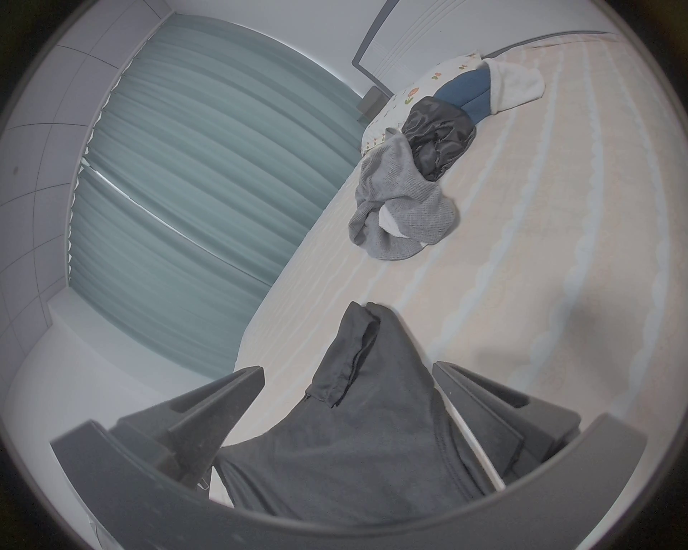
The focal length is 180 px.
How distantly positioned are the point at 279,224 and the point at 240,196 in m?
0.372

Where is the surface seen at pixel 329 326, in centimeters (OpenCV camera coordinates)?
(-2.5, 9.4, 33.4)

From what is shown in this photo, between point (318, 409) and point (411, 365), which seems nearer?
point (411, 365)

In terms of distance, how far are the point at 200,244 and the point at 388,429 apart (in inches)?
66.76

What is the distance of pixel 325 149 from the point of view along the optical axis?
48.61 inches

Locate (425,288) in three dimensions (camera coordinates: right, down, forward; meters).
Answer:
(0.096, 0.015, 0.204)

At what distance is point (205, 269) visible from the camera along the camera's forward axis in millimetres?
1358

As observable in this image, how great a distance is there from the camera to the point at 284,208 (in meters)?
1.337

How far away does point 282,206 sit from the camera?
52.26 inches

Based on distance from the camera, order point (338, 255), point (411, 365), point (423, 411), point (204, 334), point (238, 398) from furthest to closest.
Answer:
point (204, 334) > point (338, 255) > point (411, 365) > point (423, 411) > point (238, 398)

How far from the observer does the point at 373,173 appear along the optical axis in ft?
0.918

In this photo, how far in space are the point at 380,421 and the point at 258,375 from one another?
5.43 inches

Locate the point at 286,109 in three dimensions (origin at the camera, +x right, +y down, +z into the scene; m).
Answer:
(-0.417, -1.211, 1.031)

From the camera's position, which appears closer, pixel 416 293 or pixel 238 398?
pixel 238 398

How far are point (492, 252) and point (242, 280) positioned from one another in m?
1.674

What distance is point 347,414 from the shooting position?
0.189 metres

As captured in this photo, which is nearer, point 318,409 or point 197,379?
point 318,409

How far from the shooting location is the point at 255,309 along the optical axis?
1621 mm

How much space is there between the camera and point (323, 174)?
1305 mm

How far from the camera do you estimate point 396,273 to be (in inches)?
10.29

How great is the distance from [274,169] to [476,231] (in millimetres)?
1415

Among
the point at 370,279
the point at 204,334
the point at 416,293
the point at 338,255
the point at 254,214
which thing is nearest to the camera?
the point at 416,293

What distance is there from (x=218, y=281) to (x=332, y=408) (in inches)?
64.11
